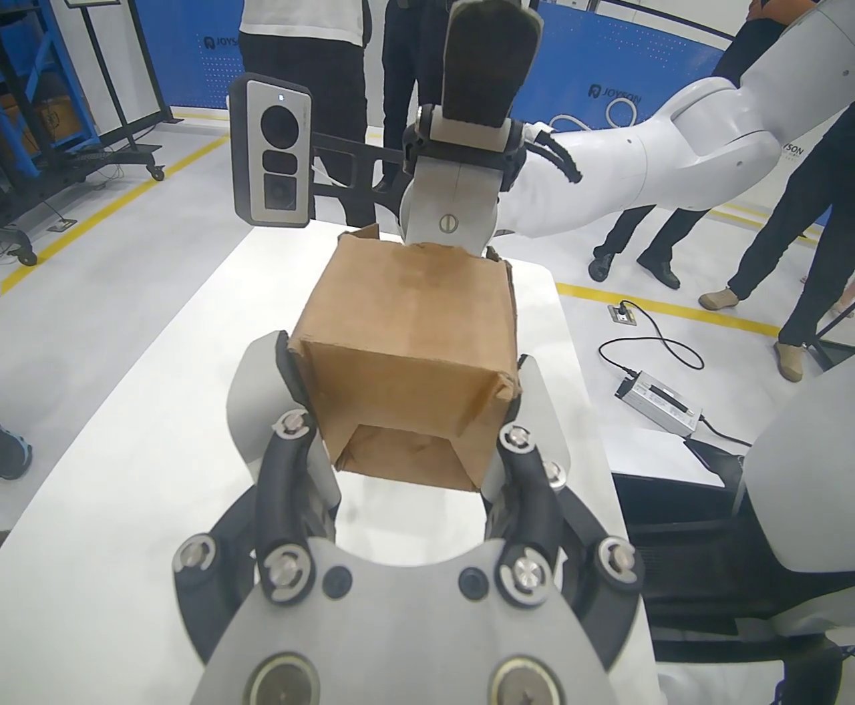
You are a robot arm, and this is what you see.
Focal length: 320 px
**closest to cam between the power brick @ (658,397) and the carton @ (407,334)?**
the carton

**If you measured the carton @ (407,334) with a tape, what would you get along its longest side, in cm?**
about 10.3 centimeters

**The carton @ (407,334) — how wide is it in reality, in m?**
about 0.073 meters

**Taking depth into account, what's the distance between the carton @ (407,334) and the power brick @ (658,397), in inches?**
about 55.0 inches

